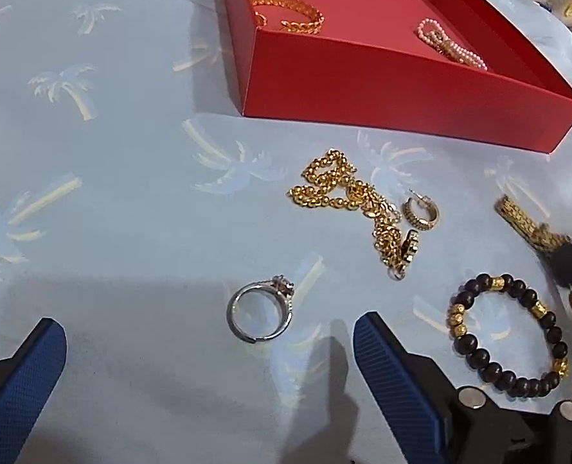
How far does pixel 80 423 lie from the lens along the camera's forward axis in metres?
0.094

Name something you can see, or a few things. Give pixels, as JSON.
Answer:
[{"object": "silver ring", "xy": [261, 314]}]

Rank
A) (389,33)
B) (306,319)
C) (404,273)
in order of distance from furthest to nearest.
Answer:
(389,33) → (404,273) → (306,319)

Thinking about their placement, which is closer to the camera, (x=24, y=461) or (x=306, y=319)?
(x=24, y=461)

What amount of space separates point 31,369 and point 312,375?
0.083 meters

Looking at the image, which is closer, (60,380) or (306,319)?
(60,380)

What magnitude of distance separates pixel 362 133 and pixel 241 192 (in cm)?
8.0

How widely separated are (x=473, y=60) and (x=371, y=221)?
20.9 cm

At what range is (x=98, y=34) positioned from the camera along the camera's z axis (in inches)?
8.17

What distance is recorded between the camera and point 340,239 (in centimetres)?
15.6

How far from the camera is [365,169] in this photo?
0.184 m

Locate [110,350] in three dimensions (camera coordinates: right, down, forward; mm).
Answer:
(-53, 37, 110)

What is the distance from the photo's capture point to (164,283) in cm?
12.7

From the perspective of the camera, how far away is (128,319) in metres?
0.117

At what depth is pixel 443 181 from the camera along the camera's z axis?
0.195 m

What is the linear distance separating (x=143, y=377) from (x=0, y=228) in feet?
0.260

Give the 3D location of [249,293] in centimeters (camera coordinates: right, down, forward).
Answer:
(-1.2, 2.1, 13.4)

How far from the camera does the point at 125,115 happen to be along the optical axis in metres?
0.169
